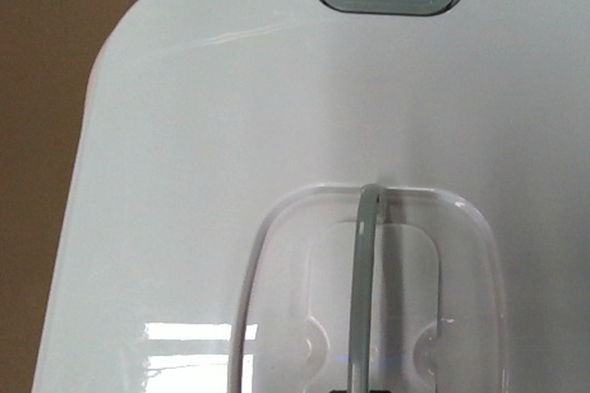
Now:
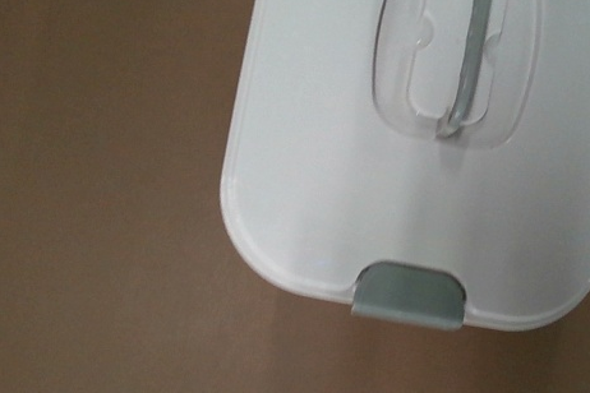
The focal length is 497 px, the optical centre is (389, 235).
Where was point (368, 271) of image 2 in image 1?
out of view
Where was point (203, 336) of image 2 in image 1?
out of view
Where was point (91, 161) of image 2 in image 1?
out of view
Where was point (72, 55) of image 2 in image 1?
out of view
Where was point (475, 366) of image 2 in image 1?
out of view
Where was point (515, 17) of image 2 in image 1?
[457, 287]
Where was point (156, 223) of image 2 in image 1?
out of view
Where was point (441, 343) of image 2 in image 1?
out of view
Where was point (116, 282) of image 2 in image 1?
out of view
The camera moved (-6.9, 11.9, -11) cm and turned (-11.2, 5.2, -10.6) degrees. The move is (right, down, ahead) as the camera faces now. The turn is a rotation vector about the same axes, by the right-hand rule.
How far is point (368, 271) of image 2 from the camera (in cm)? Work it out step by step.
Match in image 1: out of view, so can't triangulate
Estimated depth ≈ 28.8 cm
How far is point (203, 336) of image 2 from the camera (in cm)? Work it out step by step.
Match in image 1: out of view, so can't triangulate
Estimated depth ≈ 42.0 cm
